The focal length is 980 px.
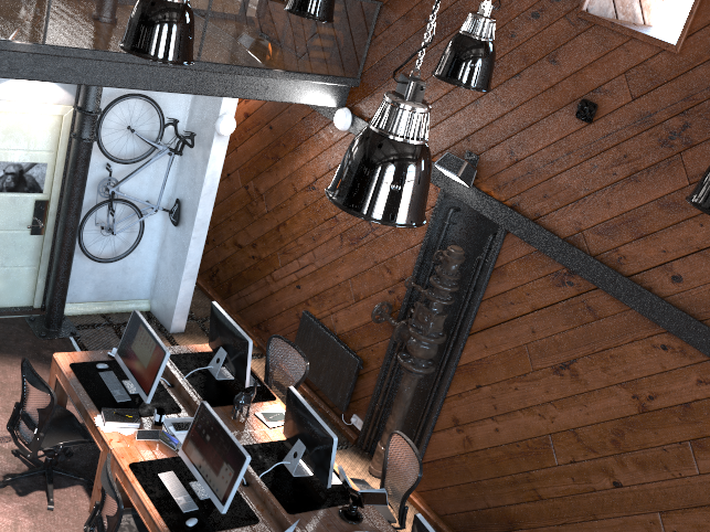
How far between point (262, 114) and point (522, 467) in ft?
16.1

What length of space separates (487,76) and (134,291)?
17.5 ft

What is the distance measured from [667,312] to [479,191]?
1969 millimetres

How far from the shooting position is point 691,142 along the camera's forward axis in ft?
22.3

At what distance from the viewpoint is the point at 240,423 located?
314 inches

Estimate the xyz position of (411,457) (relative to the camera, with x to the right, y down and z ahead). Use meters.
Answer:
(0.45, 1.53, 7.80)

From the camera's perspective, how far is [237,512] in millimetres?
6910

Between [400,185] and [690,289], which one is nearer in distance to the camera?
[400,185]

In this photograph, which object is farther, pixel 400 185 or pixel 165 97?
pixel 165 97

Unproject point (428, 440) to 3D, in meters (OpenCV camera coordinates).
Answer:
(0.66, 1.58, 8.84)

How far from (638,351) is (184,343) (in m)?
5.09

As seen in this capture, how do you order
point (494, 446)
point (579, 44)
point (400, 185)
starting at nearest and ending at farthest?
1. point (400, 185)
2. point (579, 44)
3. point (494, 446)

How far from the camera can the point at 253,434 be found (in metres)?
7.89

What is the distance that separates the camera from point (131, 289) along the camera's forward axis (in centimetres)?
1071

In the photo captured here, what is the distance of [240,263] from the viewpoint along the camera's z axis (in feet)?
36.7

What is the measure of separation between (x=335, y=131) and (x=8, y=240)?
3474 millimetres

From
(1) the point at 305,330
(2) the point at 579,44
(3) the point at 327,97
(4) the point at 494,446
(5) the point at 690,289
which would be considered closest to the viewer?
(5) the point at 690,289

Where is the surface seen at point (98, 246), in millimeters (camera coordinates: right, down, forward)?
(-2706, -206, 10200)

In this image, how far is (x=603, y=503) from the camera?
7401 millimetres

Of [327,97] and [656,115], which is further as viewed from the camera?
[327,97]

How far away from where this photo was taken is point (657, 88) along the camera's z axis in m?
6.99

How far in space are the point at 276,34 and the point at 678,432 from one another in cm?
468

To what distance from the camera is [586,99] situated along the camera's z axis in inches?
292
